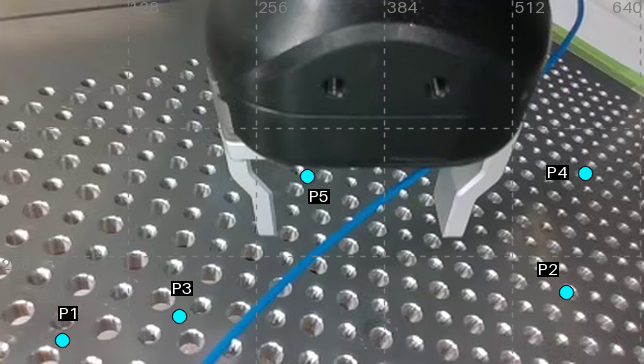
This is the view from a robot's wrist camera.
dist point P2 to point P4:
4.4 inches
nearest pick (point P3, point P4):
point P3
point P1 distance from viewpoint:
6.0 inches
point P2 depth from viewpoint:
9.0 inches
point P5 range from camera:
9.2 inches
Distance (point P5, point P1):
5.0 inches
